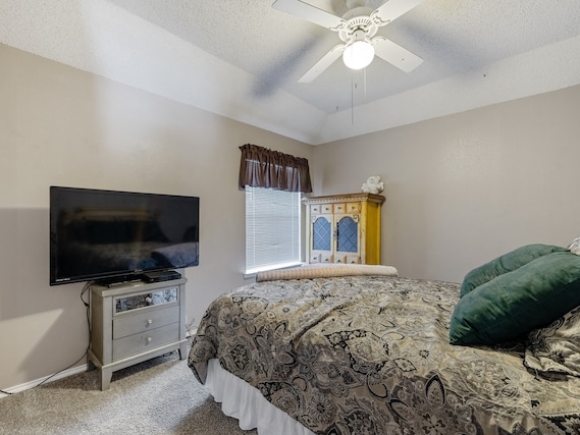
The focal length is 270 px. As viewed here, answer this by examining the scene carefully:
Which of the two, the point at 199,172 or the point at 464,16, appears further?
the point at 199,172

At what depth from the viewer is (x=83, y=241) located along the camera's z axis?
6.59 ft

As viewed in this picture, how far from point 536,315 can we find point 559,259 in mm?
244

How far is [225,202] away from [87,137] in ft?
4.72

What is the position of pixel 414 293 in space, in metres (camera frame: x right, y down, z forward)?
(0.80, 0.49, 1.78)

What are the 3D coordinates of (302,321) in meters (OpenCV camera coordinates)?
(0.06, 0.52, 1.36)

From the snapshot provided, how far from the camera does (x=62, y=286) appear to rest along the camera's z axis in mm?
2117

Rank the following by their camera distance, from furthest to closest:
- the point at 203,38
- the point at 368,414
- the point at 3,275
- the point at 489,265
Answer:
the point at 203,38, the point at 3,275, the point at 489,265, the point at 368,414

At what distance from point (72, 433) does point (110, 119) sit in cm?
227

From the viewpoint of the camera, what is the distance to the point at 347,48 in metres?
1.79

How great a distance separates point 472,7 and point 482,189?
1755 millimetres

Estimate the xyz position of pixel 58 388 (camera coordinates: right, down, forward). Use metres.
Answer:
(-1.70, 1.26, 1.97)

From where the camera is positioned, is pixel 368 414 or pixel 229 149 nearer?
pixel 368 414

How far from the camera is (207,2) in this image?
1.92 m

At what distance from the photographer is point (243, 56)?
254cm

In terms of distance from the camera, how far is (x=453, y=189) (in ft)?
10.4

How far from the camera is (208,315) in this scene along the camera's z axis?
175 centimetres

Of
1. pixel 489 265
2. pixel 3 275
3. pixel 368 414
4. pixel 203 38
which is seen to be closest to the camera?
pixel 368 414

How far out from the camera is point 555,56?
2.45m

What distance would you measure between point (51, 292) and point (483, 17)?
12.7 ft

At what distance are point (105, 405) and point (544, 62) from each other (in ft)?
14.6

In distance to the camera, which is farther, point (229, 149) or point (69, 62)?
point (229, 149)

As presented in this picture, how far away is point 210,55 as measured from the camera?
2.53m
